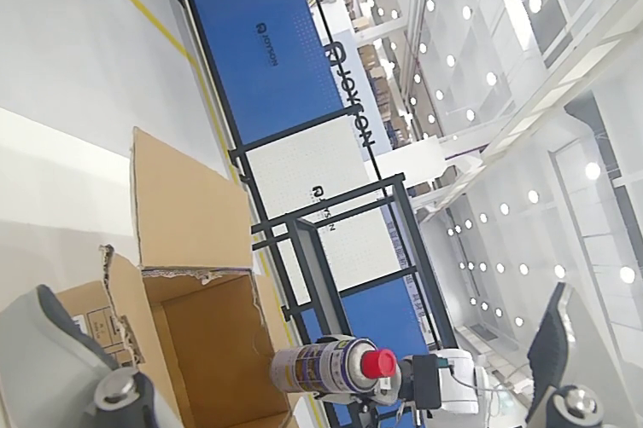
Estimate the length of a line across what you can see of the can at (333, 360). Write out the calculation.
True size ≈ 6.7 cm
Edge pixels: (333, 340), (333, 394)
Size in pixels = 394 − 340 = 54 px
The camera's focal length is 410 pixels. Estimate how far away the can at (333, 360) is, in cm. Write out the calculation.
Depth = focal length × true size / size in pixels = 410 × 6.7 / 54 = 50.9 cm
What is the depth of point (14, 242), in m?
0.406
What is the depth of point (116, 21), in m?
2.196
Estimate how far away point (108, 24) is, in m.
2.101
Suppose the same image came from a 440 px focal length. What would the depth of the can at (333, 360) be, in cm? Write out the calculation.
Depth = focal length × true size / size in pixels = 440 × 6.7 / 54 = 54.6 cm
